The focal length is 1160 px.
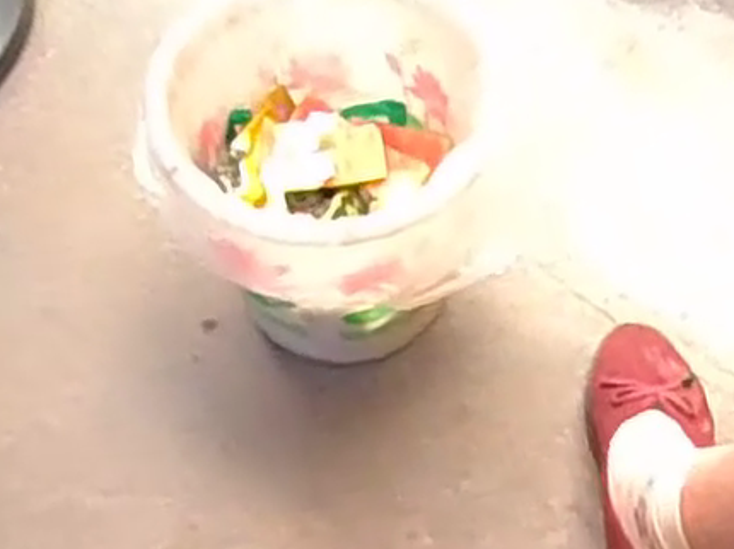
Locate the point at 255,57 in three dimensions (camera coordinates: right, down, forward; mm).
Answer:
(-79, -152, 838)

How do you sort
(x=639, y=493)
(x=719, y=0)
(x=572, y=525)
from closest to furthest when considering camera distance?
(x=639, y=493), (x=572, y=525), (x=719, y=0)

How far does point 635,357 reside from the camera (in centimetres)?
84.6

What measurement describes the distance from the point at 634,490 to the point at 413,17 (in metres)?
0.360

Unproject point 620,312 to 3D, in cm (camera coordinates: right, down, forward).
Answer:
(20.3, 3.1, 92.4)

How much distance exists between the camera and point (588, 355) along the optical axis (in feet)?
2.940

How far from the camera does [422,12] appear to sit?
2.710 feet

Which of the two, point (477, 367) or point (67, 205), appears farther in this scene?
point (67, 205)

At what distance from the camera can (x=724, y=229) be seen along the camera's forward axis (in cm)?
100.1

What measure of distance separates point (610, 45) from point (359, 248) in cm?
49.0

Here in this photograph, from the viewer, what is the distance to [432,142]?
34.34 inches

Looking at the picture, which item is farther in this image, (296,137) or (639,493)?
(296,137)

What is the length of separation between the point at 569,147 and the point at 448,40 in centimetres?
26.5

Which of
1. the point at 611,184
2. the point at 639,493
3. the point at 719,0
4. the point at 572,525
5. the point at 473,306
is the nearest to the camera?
the point at 639,493

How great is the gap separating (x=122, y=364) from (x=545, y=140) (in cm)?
42.4

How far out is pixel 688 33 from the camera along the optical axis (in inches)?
43.32

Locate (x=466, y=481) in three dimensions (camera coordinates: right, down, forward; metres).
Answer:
(0.076, 0.157, 0.864)

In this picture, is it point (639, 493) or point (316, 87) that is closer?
point (639, 493)

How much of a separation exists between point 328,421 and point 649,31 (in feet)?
1.645

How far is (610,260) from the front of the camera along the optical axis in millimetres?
979

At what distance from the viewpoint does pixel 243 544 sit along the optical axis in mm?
851

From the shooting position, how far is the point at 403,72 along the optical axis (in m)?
0.861

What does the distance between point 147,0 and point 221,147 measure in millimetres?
303
